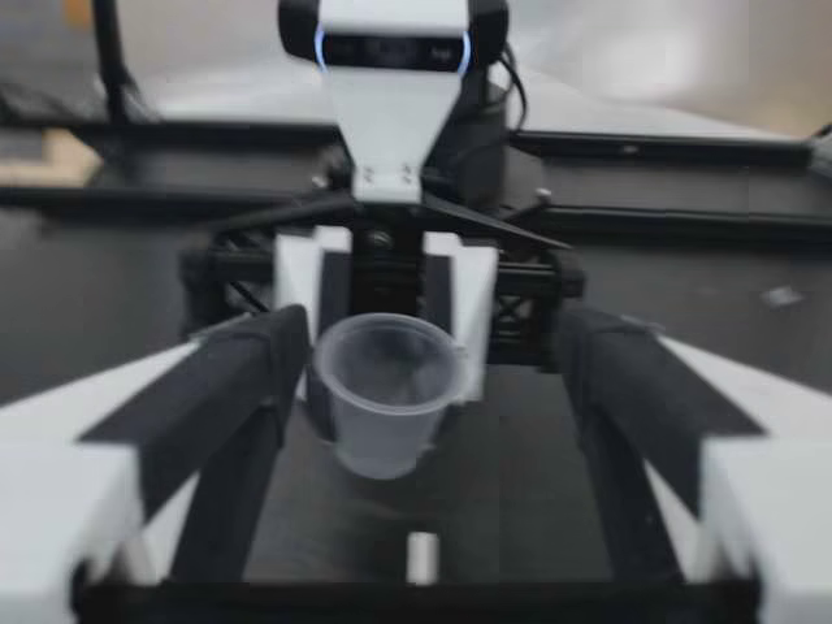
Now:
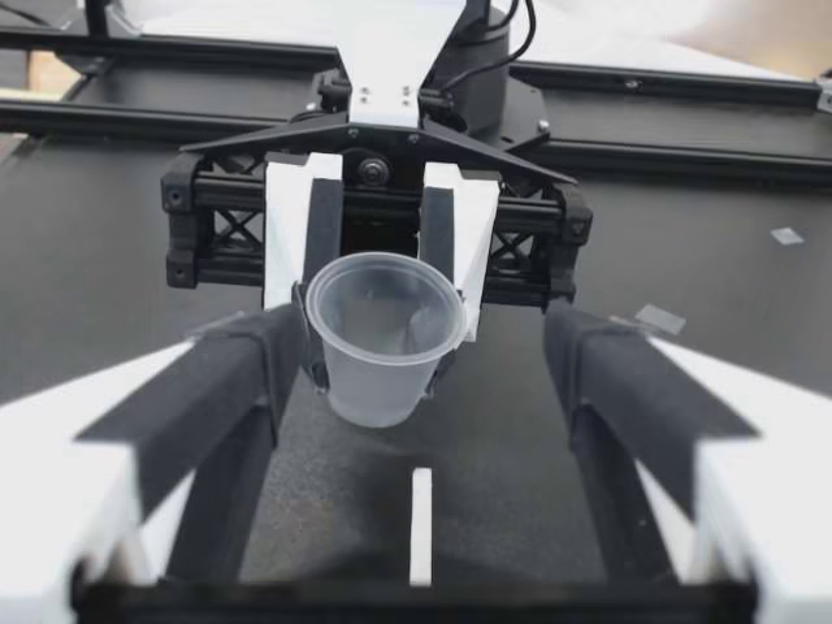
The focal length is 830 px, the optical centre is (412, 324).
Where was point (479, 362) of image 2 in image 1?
[483, 433]
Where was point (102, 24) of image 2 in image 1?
[121, 111]
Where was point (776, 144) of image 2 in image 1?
[772, 204]
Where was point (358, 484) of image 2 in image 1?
[364, 550]
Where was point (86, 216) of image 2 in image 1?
[105, 294]
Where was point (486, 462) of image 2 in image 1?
[489, 525]
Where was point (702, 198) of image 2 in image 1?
[700, 259]
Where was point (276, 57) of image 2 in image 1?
[286, 135]
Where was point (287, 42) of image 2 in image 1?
[297, 120]
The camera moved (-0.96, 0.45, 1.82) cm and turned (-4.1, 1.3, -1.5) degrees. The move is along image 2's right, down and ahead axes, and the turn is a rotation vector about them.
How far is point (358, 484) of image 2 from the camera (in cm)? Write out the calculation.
In image 1: (364, 550)
Lens distortion: small
With the camera's turn undone = (364, 550) rotated by (4.1, -1.3, 1.5) degrees = (341, 486)
Parallax in x = 341 - 358 = -17 px
Pixels from centre = 341 - 412 = -71 px
Depth = (focal length * move right - pixels from centre * move ahead) / parallax = (830 * (-0.96) - (-71) * 1.82) / (-17) = (-796.8 - (-129.22)) / (-17) = -667.58 / (-17) = 39.3 cm
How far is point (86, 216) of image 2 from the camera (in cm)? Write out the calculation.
In image 1: (105, 294)
Lens distortion: small
With the camera's turn undone = (105, 294) rotated by (4.1, -1.3, 1.5) degrees = (83, 225)
Parallax in y = 225 - 216 = 9 px, too small to triangulate
Depth by eye: about 57.1 cm
